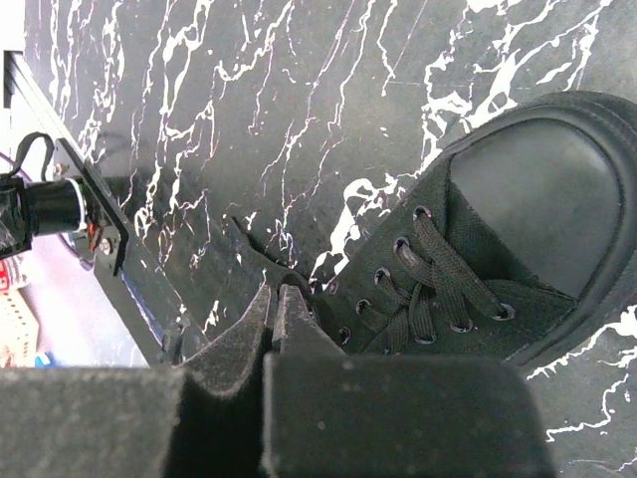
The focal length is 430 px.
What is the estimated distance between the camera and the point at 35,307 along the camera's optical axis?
30.34 inches

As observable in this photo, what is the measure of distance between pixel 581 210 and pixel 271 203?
19.5 centimetres

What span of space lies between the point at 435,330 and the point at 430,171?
6.3 centimetres

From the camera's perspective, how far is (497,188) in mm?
147

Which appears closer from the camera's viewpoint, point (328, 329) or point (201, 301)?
point (328, 329)

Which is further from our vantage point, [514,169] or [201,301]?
[201,301]

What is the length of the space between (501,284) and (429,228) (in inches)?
1.25

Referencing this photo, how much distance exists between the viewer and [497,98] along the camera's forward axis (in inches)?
7.35

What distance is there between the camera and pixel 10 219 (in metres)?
0.422

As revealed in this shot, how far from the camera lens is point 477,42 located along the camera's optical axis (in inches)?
7.42

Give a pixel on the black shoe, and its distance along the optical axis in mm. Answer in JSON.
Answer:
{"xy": [535, 199], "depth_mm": 140}

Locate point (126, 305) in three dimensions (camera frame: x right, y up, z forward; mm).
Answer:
(-220, -76, 485)

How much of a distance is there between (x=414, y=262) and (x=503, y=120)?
59 mm

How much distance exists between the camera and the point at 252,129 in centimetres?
29.3

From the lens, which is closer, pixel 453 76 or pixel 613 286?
pixel 613 286

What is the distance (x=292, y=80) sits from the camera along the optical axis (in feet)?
0.861

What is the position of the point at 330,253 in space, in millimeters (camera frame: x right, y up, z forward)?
(7, -9, 263)

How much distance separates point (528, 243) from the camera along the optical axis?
144 mm
